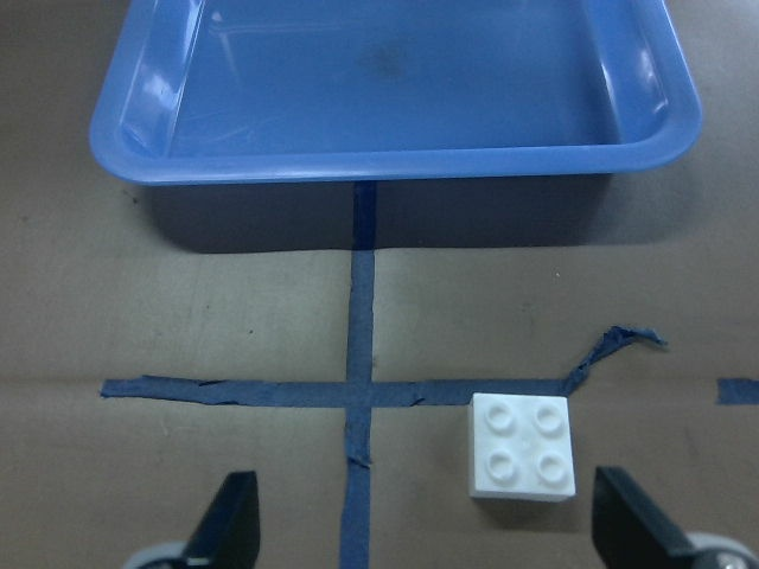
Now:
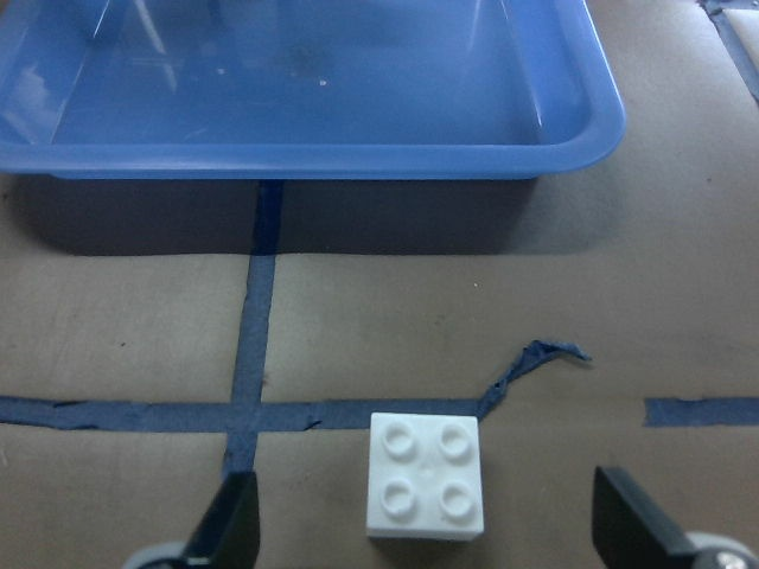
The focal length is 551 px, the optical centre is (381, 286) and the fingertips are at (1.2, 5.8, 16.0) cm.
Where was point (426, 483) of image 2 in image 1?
[525, 453]
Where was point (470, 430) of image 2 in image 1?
[561, 409]
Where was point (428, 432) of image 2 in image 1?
[525, 410]
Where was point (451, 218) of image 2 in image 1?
[532, 212]
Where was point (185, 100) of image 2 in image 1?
[281, 108]
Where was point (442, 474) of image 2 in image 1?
[539, 446]
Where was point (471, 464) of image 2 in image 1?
[563, 437]
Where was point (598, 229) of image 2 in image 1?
[673, 219]
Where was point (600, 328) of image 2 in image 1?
[676, 315]
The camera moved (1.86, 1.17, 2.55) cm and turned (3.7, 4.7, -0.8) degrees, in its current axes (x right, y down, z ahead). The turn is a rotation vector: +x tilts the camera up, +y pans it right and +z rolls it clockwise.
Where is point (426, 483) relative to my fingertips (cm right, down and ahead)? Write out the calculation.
Same point in image 1: (525, 453)
Lens distortion: small
With the camera's turn undone = (525, 453) rotated by (-3.7, -4.7, 0.8) degrees = (478, 491)
Parallax in x = 478 − 426 = 52 px
Pixels from centre = 478 − 381 = 97 px
Depth = (focal length × move right − pixels from centre × move ahead) ÷ parallax = (551 × 1.86 − 97 × 2.55) ÷ 52 = (1024.86 − 247.35) ÷ 52 = 777.51 ÷ 52 = 15.0 cm
Right of the camera = (x − centre x) × depth ÷ focal length = (426 − 381) × 15.0 ÷ 551 = 1.2 cm
Down from the camera = (y − centre y) × depth ÷ focal length = (483 − 286) × 15.0 ÷ 551 = 5.4 cm
From the fingertips = (right, down, depth) − fingertips = (1.2, 5.4, 15.0) − (1.2, 5.8, 16.0) = (0.0, -0.4, -1.0) cm
Between the fingers? yes
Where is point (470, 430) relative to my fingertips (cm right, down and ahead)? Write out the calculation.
Same point in image 1: (561, 409)
Lens distortion: small
With the camera's turn undone = (561, 409) rotated by (-3.7, -4.7, 0.8) degrees = (513, 446)
Parallax in x = 513 − 470 = 43 px
Pixels from centre = 513 − 381 = 132 px
Depth = (focal length × move right − pixels from centre × move ahead) ÷ parallax = (551 × 1.86 − 132 × 2.55) ÷ 43 = (1024.86 − 336.6) ÷ 43 = 688.26 ÷ 43 = 16.0 cm
Right of the camera = (x − centre x) × depth ÷ focal length = (470 − 381) × 16.0 ÷ 551 = 2.6 cm
Down from the camera = (y − centre y) × depth ÷ focal length = (430 − 286) × 16.0 ÷ 551 = 4.2 cm
From the fingertips = (right, down, depth) − fingertips = (2.6, 4.2, 16.0) − (1.2, 5.8, 16.0) = (1.4, -1.6, 0.0) cm
Between the fingers? maybe
